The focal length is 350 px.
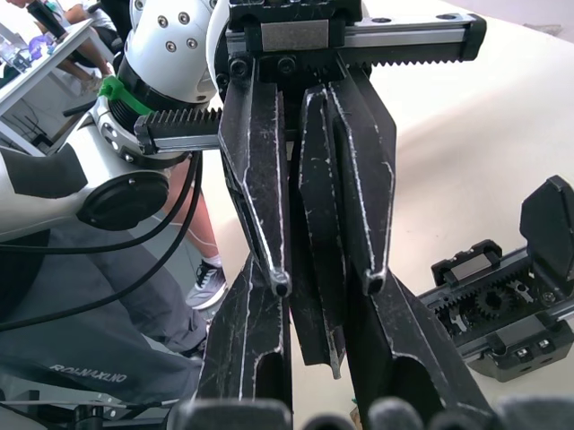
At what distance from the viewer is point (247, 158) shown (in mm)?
72

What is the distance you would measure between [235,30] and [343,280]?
7.1 centimetres

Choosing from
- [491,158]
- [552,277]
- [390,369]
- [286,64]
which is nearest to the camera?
[390,369]

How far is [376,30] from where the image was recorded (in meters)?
0.098

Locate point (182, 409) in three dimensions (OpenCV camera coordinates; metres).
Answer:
(-0.015, 0.028, 0.050)

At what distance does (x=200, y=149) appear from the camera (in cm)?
12.2

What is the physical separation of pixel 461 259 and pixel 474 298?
21mm

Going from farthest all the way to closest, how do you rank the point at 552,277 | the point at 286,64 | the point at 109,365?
1. the point at 109,365
2. the point at 552,277
3. the point at 286,64

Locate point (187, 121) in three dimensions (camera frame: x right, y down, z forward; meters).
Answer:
(-0.033, -0.030, 0.118)

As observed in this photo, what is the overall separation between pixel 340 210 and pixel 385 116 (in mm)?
27

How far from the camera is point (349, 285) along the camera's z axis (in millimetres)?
73

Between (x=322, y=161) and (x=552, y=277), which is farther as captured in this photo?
(x=552, y=277)

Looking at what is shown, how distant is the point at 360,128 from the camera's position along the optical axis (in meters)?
0.077

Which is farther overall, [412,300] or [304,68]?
[304,68]

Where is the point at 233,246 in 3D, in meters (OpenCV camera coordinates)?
(-0.054, 0.035, 0.355)

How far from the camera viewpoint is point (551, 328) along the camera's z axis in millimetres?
161

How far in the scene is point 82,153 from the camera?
23.5cm

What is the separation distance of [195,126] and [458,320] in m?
0.158

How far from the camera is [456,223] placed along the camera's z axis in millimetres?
272

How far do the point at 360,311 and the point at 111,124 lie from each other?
208mm

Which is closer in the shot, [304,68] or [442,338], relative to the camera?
[442,338]

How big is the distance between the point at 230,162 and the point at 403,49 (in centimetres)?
6.4

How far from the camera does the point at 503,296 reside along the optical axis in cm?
17.1
